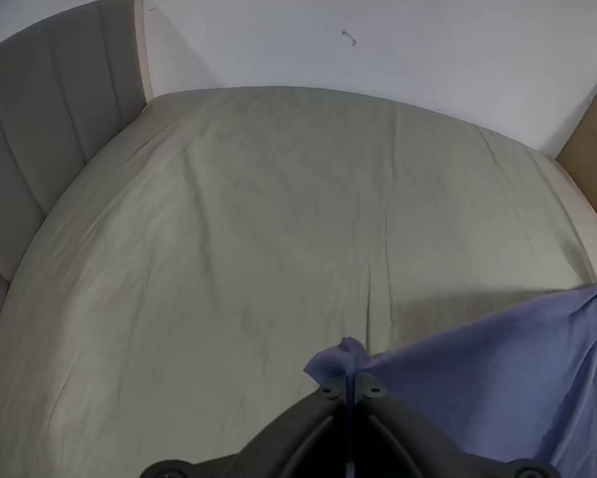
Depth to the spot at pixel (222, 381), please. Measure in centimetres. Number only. 19.9
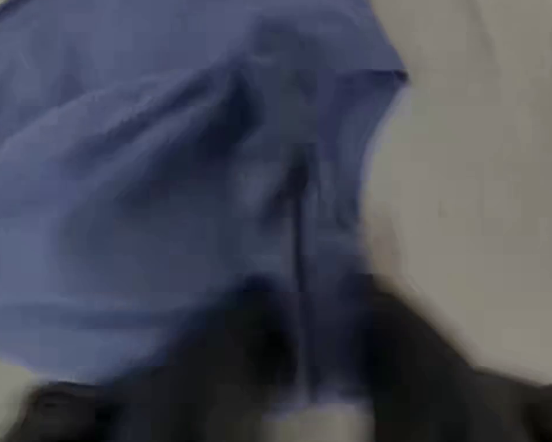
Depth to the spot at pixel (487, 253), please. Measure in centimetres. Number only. 11.0
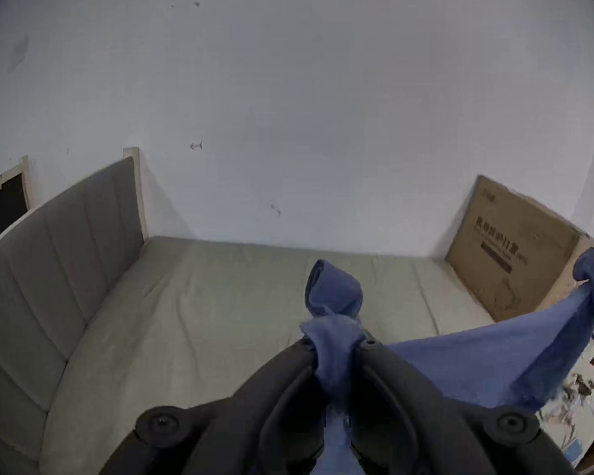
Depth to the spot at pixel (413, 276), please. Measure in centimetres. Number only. 93.8
